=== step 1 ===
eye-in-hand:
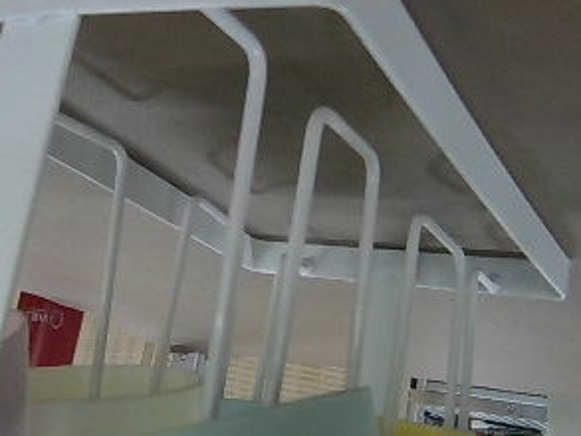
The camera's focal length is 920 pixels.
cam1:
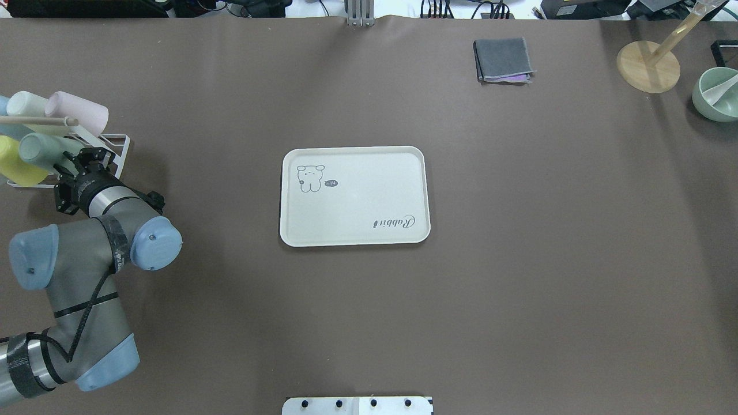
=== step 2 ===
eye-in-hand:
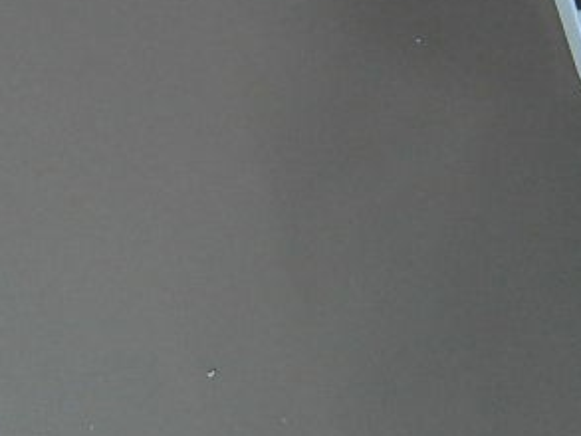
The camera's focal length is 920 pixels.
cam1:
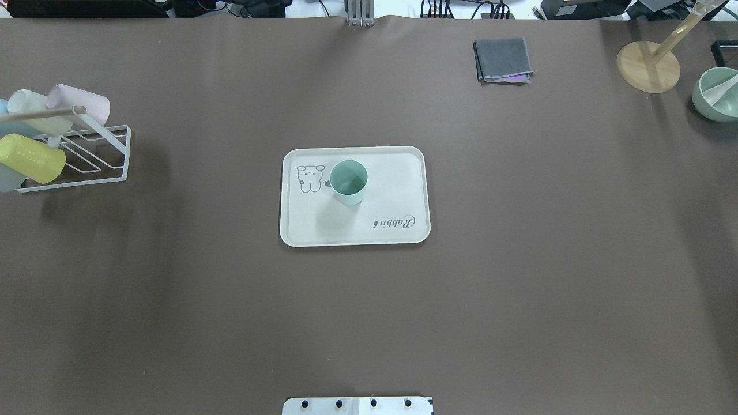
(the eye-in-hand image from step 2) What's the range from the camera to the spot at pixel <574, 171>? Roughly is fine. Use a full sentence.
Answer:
Measured from the camera, the spot at pixel <574, 171> is 0.35 m away.
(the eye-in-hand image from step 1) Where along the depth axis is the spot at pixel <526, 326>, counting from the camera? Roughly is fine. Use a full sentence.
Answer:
In camera coordinates, the spot at pixel <526, 326> has a depth of 0.47 m.
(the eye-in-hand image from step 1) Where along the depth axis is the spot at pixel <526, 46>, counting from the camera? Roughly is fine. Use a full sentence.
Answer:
The z-distance from the camera to the spot at pixel <526, 46> is 0.18 m.
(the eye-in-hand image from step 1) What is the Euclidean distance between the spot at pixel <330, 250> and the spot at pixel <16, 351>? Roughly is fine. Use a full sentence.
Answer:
Measured point to point, the spot at pixel <330, 250> and the spot at pixel <16, 351> are 0.19 m apart.
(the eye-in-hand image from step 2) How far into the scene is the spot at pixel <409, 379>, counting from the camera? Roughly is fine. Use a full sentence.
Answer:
The spot at pixel <409, 379> is at a depth of 0.36 m.
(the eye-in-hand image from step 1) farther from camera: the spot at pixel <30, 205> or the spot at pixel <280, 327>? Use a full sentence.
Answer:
Depth comparison of the spot at pixel <30, 205> and the spot at pixel <280, 327>: the farther is the spot at pixel <280, 327>.
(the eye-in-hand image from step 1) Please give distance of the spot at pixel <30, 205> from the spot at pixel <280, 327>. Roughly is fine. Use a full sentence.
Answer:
The estimated distance from the spot at pixel <280, 327> to the spot at pixel <30, 205> is 0.06 m.
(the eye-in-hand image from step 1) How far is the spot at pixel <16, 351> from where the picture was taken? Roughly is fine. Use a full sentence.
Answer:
From where the picture was taken, the spot at pixel <16, 351> is about 0.20 m away.
